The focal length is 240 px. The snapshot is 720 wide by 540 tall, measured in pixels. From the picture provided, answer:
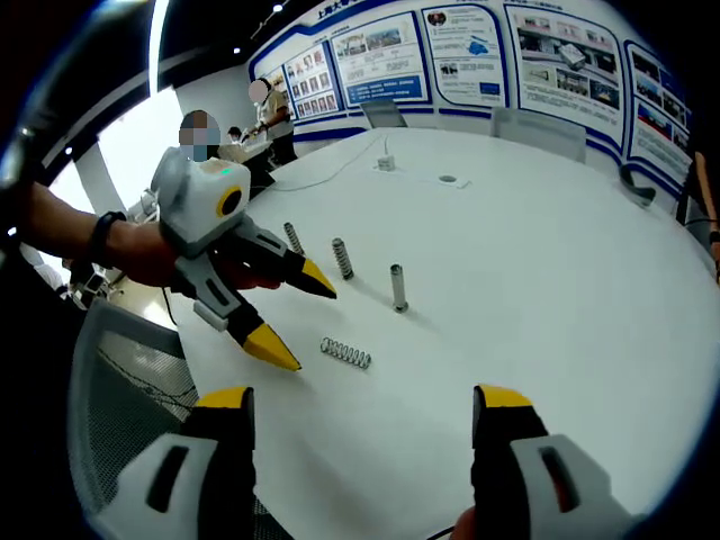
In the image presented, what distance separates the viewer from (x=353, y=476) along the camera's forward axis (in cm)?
14.0

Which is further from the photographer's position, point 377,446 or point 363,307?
point 363,307

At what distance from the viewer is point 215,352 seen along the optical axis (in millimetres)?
254

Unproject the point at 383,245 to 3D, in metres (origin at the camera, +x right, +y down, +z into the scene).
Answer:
(0.027, -0.047, 0.341)

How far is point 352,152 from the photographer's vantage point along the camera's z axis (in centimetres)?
77.8

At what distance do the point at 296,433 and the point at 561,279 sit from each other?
0.35m

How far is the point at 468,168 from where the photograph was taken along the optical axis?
0.52 m

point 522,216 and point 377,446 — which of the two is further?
point 522,216

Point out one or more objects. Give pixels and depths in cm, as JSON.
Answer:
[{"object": "spring", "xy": [345, 354], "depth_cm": 21.9}]

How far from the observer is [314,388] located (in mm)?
205

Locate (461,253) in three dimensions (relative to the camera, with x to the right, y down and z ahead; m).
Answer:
(0.131, -0.034, 0.300)

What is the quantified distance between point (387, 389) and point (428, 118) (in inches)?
96.56

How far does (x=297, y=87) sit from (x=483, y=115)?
2688 millimetres

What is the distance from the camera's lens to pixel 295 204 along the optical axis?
520mm

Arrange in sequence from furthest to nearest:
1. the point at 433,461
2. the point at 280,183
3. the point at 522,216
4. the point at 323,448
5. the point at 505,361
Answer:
1. the point at 280,183
2. the point at 522,216
3. the point at 505,361
4. the point at 323,448
5. the point at 433,461

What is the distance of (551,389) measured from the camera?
5.88 inches

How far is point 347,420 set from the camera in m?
0.18

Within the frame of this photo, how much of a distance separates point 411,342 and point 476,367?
6.9cm
